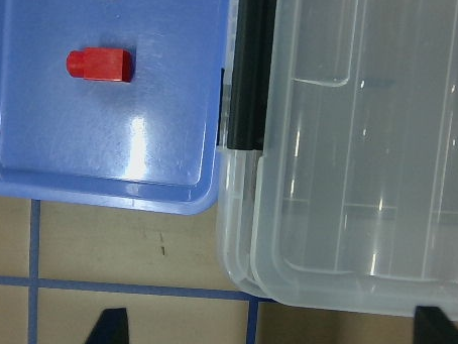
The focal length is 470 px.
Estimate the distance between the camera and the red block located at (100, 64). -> Looks like 18.0 inches.
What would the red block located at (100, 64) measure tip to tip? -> I'd guess 2.5 inches.
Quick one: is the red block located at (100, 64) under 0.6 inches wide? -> No.
